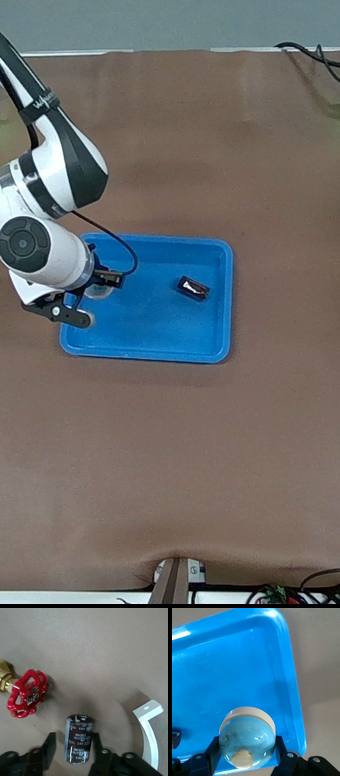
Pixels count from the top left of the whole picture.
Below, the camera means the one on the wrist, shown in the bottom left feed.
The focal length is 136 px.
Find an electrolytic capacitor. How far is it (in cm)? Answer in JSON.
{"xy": [78, 738], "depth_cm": 13.7}
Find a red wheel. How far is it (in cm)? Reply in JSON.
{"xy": [26, 693], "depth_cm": 11.4}
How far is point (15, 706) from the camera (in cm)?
11.5
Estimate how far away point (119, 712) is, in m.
0.157
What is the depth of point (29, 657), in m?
0.156
